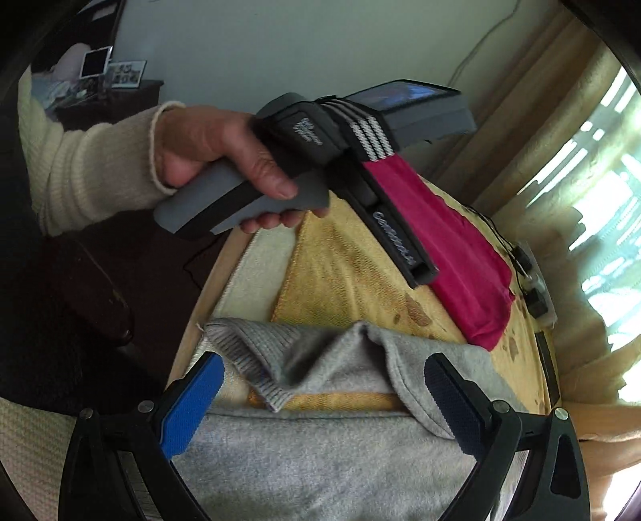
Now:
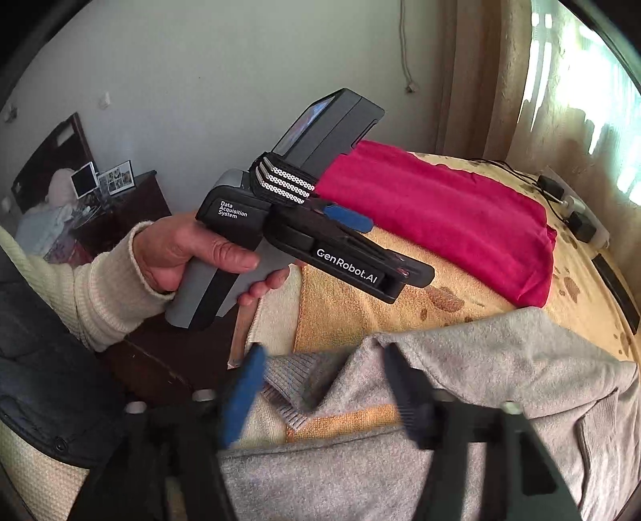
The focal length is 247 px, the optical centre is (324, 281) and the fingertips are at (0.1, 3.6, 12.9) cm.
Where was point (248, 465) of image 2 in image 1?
[203, 424]
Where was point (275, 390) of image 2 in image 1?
[254, 354]
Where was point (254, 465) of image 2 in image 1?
[210, 426]
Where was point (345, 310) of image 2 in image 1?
[331, 289]
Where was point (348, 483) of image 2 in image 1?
[305, 463]
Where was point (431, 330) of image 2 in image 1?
[404, 334]
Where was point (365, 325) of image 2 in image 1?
[346, 309]
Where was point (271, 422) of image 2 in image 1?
[233, 381]
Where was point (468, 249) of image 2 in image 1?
[446, 279]
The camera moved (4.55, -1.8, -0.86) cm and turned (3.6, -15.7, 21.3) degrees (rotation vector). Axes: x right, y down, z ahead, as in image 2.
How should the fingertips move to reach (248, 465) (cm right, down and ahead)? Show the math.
In image 1: (203, 424)
Lens distortion: too large to triangulate
Depth ≈ 12.0 cm
Right of the camera ≈ -4.8 cm
Down from the camera ≈ 11.7 cm
Offset = (right, down, depth) − fingertips = (-4.8, 11.7, 12.0) − (0.1, 3.6, 12.9) = (-4.9, 8.1, -0.9) cm
Between the fingers? no
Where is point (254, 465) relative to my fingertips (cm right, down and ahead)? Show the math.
In image 1: (210, 426)
Lens distortion: too large to triangulate
Depth ≈ 12.0 cm
Right of the camera ≈ -4.4 cm
Down from the camera ≈ 11.7 cm
Offset = (right, down, depth) − fingertips = (-4.4, 11.7, 12.0) − (0.1, 3.6, 12.9) = (-4.5, 8.1, -0.9) cm
Between the fingers? no
